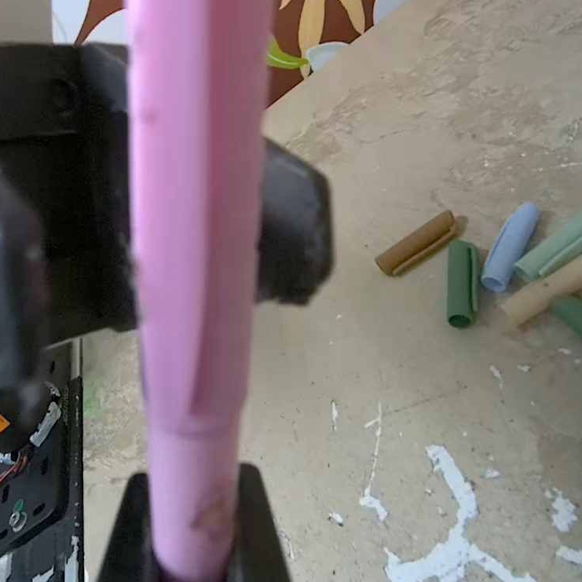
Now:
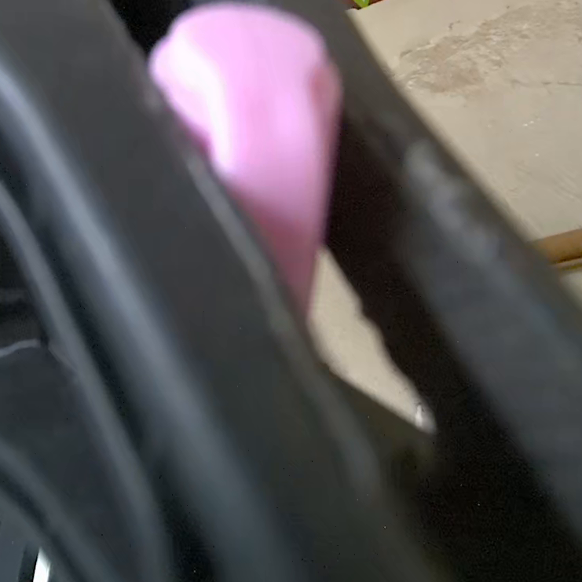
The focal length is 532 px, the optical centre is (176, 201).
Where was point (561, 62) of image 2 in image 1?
[390, 118]
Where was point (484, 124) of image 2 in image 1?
[347, 179]
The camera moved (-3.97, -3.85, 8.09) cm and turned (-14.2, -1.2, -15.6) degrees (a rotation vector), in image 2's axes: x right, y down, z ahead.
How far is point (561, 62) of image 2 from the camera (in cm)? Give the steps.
Match in image 1: (390, 118)
Lens distortion: small, but non-square pixels can throw off triangulation
Depth ≈ 38.0 cm
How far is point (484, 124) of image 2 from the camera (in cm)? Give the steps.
Match in image 1: (347, 179)
Lens distortion: small
Corrected for the turn = (347, 179) rotated by (14.2, 1.2, 15.6) degrees = (383, 95)
Parallax in x = 383 - 484 = -101 px
Pixels from centre = 383 - 176 = 207 px
Depth = (focal length * move right - pixels from centre * move ahead) / parallax = (532 * (-3.97) - 207 * 8.09) / (-101) = (-2112.04 - 1674.63) / (-101) = -3786.67 / (-101) = 37.5 cm
